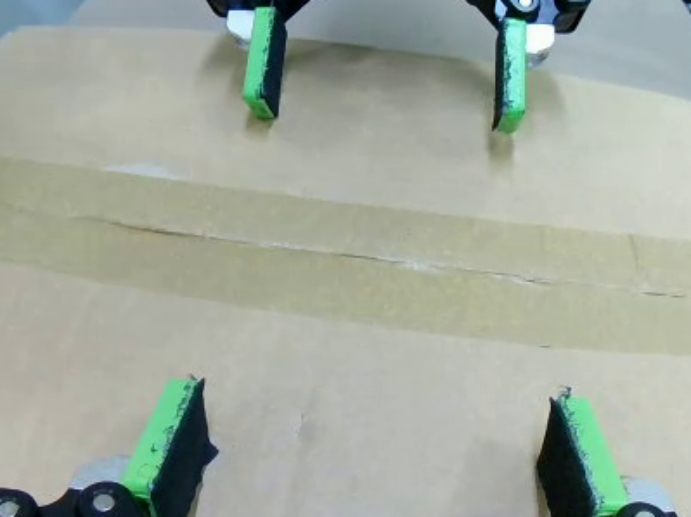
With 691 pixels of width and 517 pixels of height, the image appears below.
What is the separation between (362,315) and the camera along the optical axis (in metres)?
0.181

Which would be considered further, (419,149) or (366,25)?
(366,25)

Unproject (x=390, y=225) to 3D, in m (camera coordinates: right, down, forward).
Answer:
(0.015, -0.011, 0.204)

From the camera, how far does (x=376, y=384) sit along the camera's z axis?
6.58 inches

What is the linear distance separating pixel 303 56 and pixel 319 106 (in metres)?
0.038

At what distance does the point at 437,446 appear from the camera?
155 millimetres

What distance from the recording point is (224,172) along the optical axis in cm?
21.9

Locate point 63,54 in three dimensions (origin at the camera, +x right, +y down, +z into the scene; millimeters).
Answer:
(-134, -97, 267)

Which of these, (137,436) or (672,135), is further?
(672,135)

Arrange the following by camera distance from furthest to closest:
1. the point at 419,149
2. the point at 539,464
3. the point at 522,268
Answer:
the point at 419,149
the point at 522,268
the point at 539,464

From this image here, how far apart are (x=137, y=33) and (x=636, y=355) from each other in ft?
0.831

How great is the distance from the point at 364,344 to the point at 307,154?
0.268 feet

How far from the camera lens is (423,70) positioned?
26.2 cm

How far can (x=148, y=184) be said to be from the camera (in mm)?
214

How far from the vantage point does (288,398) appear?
16.3cm

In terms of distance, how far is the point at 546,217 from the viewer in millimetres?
209

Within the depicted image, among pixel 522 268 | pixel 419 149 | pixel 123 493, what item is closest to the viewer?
pixel 123 493

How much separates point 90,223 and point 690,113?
256 mm

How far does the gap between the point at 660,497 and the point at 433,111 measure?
17.5 cm

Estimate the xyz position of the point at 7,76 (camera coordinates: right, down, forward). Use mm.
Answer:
(-157, -85, 256)

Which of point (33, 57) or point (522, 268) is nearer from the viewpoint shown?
point (522, 268)

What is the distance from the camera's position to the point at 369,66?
0.862 ft

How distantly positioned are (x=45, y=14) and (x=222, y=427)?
1986 mm
